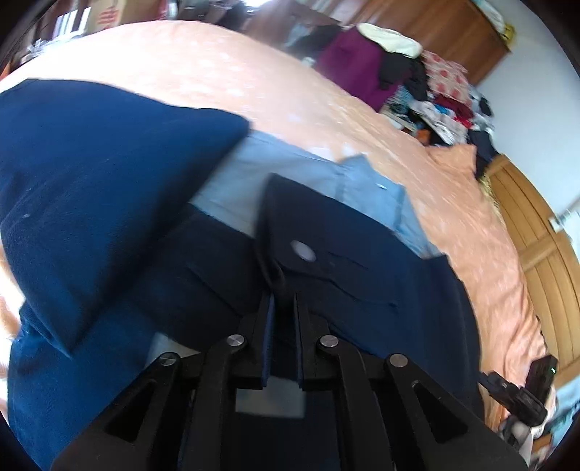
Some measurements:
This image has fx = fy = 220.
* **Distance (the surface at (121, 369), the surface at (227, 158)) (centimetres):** 18
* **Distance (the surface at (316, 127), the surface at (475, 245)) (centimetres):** 62
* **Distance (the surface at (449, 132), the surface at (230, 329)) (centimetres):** 149
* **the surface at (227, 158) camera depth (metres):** 0.18
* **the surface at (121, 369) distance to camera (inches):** 3
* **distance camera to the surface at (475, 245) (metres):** 0.53
